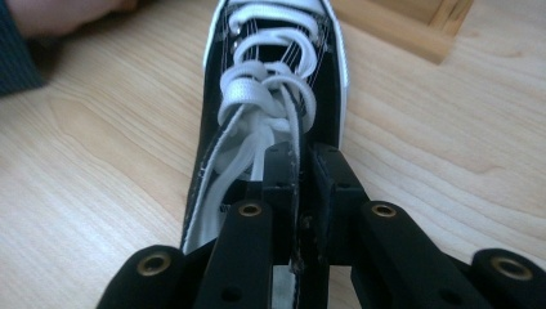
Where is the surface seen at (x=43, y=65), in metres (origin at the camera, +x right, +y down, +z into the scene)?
(-0.175, -0.068, 0.211)

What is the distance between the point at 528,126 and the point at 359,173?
122 mm

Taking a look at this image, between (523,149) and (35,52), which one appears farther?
(35,52)

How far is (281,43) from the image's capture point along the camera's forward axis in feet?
0.504

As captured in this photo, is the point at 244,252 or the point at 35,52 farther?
the point at 35,52

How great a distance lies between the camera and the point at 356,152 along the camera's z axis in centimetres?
18.3

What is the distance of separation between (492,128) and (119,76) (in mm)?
266

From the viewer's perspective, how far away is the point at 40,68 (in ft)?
0.689

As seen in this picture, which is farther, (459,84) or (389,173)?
(459,84)

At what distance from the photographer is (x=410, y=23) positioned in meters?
0.207

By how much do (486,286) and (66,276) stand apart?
0.195 metres

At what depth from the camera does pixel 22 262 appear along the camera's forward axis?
16.1 centimetres

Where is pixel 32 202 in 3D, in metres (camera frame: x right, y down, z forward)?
(-0.150, 0.030, 0.174)

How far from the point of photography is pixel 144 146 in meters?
0.186

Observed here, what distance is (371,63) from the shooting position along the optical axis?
0.680 feet

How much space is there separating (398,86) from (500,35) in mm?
97

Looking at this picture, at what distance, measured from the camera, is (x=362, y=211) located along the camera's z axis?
73 millimetres

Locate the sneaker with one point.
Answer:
(271,97)
